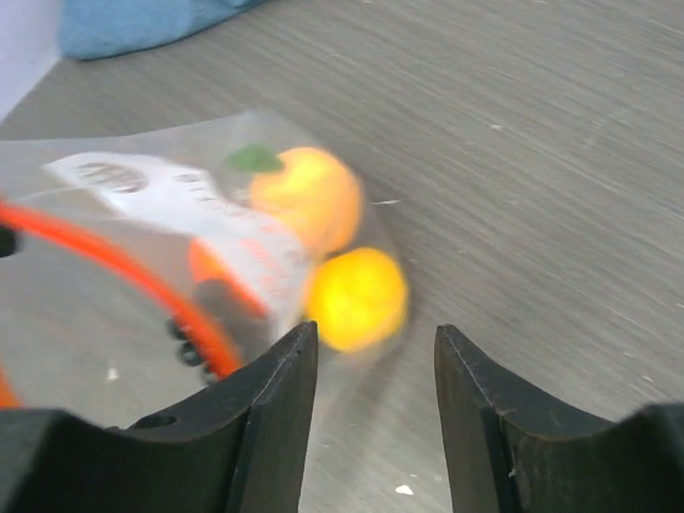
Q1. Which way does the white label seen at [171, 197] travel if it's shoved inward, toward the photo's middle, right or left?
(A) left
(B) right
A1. B

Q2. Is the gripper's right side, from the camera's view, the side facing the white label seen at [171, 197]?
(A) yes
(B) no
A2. B

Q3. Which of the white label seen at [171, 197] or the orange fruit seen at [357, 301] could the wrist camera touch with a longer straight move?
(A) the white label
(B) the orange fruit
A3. B

